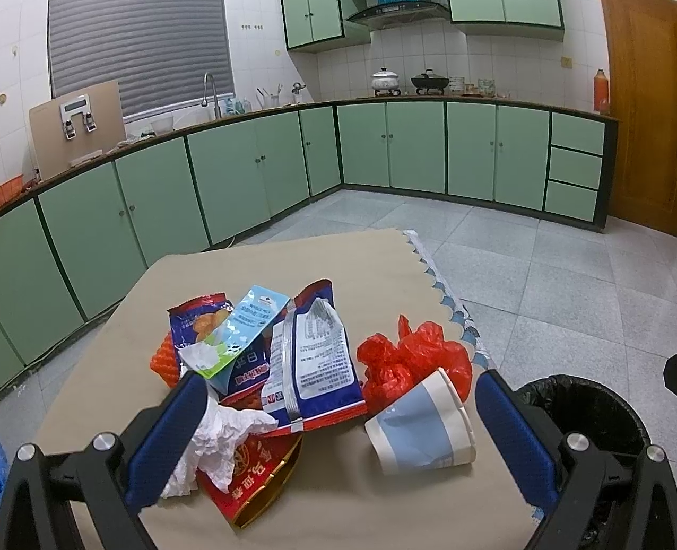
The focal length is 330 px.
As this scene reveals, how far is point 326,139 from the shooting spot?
8.195 ft

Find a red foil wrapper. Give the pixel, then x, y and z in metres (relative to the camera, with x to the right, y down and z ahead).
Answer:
(255, 483), at (-0.066, 0.162, 0.211)

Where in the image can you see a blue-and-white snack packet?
(313, 356)

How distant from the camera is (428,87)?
2139mm

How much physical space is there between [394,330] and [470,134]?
6.753ft

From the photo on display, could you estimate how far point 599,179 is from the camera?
5.030ft

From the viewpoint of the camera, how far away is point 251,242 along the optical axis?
2.02 meters

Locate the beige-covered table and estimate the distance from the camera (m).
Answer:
(340,520), 0.205 m

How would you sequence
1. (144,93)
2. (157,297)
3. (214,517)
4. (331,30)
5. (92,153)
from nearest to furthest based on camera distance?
(214,517) < (157,297) < (92,153) < (144,93) < (331,30)

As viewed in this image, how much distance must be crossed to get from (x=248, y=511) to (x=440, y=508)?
0.511 ft

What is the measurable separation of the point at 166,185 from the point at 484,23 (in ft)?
7.49

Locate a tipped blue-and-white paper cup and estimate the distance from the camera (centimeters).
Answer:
[419, 433], 22.3 centimeters

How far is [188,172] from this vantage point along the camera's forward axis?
1616mm

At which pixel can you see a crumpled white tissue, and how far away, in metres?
[218, 430], 0.218 metres

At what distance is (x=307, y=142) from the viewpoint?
7.623 ft

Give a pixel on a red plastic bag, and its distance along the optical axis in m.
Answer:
[414,356], 0.274 m

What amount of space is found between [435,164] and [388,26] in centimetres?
146.6

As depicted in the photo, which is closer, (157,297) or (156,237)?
(157,297)

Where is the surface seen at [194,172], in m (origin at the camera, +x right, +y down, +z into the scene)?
(-0.810, -0.580, 1.646)

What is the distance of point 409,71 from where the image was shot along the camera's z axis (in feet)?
7.99

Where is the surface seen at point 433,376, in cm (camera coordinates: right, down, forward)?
(7.4, 7.9, 23.7)

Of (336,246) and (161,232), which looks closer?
(336,246)

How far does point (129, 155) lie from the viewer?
1.30 m
